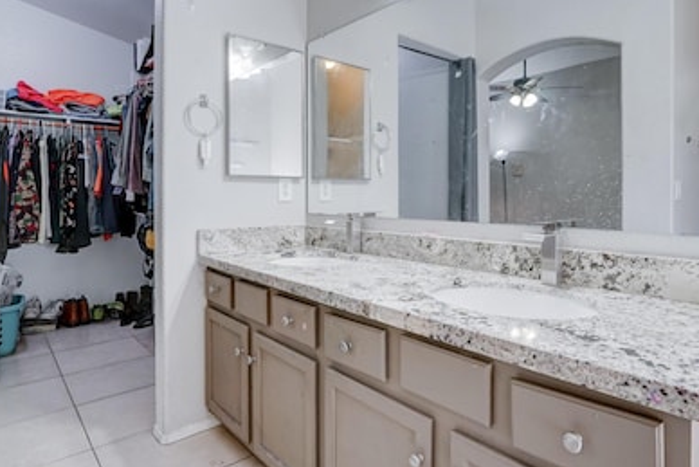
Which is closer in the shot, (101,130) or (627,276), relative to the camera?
(627,276)

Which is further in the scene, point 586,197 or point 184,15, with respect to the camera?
point 184,15

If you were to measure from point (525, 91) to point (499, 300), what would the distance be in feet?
2.36

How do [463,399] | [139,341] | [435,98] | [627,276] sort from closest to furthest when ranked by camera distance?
1. [463,399]
2. [627,276]
3. [435,98]
4. [139,341]

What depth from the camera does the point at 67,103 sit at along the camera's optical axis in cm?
351

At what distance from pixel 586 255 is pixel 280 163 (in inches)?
59.0

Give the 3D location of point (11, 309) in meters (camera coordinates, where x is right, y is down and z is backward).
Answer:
(-2.19, 0.47, -3.13)

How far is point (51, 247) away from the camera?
3.74 metres

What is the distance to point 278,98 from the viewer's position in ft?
7.25

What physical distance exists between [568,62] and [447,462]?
3.90 ft

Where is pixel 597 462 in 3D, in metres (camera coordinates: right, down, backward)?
(0.42, 0.38, -0.75)

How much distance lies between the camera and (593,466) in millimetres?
755

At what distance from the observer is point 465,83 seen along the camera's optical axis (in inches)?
64.0

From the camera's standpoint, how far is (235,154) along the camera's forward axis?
208 cm

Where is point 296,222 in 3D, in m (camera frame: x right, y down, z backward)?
(-0.27, -0.07, -2.36)

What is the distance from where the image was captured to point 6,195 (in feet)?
10.5

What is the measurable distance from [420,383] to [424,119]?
111cm

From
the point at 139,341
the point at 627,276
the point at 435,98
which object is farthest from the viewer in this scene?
the point at 139,341

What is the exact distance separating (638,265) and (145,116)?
9.98 ft

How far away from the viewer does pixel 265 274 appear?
1.56m

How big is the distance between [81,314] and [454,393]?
3658 mm

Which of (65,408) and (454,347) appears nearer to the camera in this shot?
(454,347)

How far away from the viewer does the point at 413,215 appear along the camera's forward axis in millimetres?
1870
